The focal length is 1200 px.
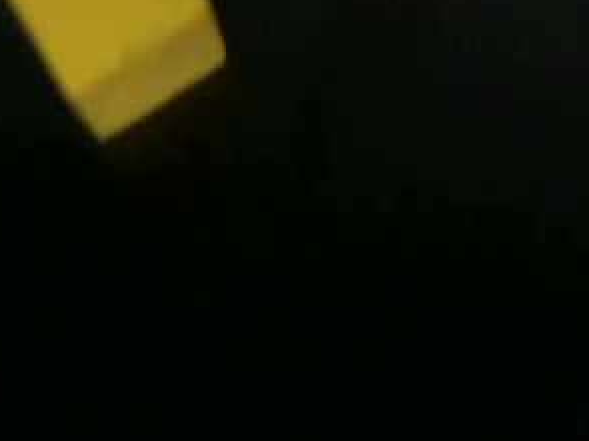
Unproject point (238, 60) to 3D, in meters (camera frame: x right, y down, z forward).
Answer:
(-0.014, -0.039, 0.301)

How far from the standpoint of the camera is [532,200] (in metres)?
0.291

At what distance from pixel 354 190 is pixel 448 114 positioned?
0.029 meters

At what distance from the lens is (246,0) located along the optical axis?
304mm

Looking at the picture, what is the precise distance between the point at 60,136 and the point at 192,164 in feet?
0.109

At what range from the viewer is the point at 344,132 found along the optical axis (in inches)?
11.66

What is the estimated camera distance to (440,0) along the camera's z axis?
0.303 metres

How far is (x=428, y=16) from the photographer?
302mm

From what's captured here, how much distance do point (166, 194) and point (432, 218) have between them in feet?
0.211

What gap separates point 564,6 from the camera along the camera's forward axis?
0.302 metres

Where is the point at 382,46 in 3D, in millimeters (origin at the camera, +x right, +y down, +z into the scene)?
(21, -42, 301)

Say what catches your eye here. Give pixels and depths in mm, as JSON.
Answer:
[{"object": "yellow cube", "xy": [106, 6], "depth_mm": 289}]

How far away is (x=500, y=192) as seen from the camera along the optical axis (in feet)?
0.957

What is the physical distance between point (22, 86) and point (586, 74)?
0.450 ft

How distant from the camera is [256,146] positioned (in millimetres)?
296
